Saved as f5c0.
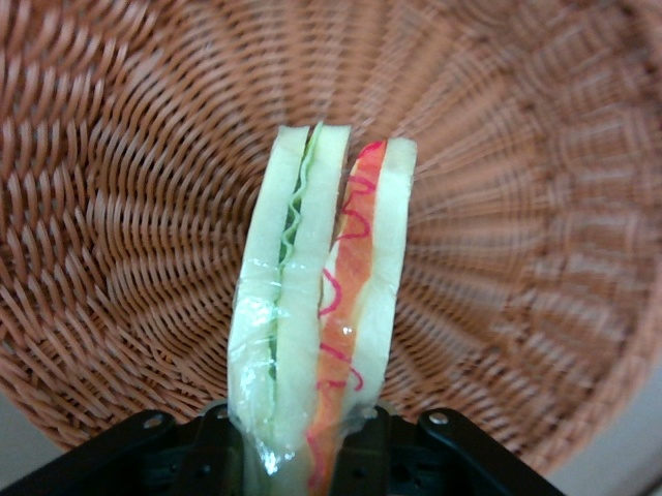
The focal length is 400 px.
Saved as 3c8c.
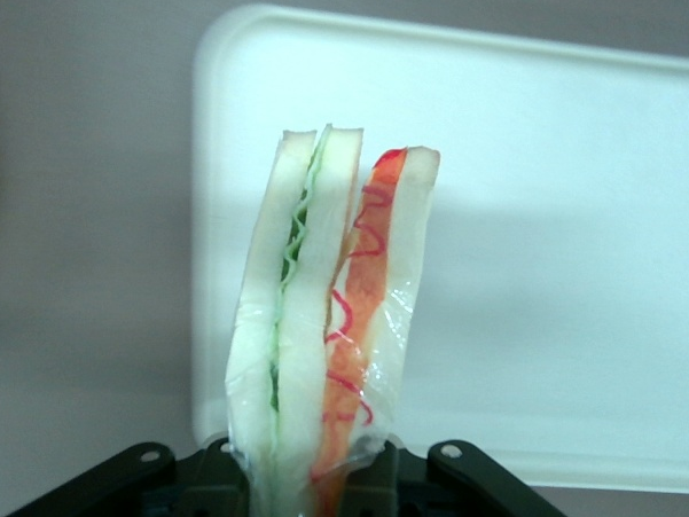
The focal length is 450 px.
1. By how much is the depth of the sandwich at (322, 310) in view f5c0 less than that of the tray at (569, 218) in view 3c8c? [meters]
0.133 meters
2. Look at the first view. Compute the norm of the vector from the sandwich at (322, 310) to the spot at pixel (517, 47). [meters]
0.133 meters
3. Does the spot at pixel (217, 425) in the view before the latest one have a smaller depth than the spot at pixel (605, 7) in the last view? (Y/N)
Y
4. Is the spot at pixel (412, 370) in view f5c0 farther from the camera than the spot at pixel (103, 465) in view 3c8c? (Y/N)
Y
